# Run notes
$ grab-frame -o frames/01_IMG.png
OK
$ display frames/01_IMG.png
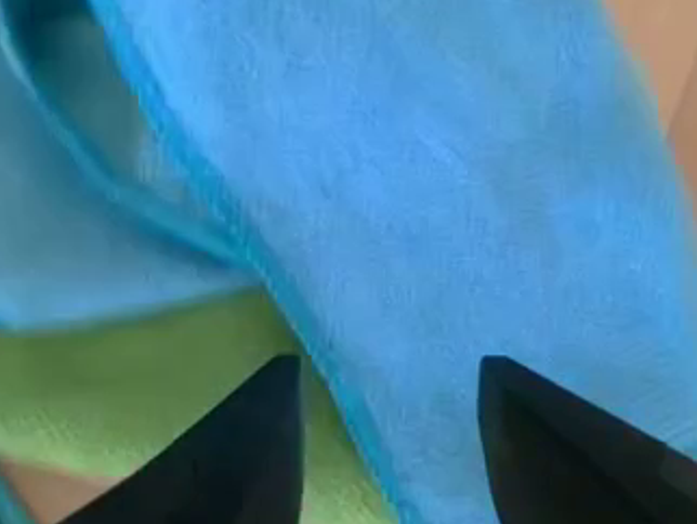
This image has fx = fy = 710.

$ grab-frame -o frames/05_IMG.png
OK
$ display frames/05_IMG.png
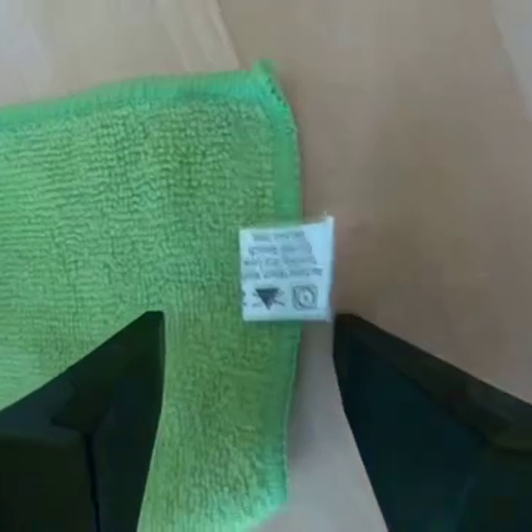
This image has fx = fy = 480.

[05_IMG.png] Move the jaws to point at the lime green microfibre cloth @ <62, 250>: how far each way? Left by 1.9 inches, up by 0.5 inches.
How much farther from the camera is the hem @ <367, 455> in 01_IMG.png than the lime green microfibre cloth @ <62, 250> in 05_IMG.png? 1.0 inches.
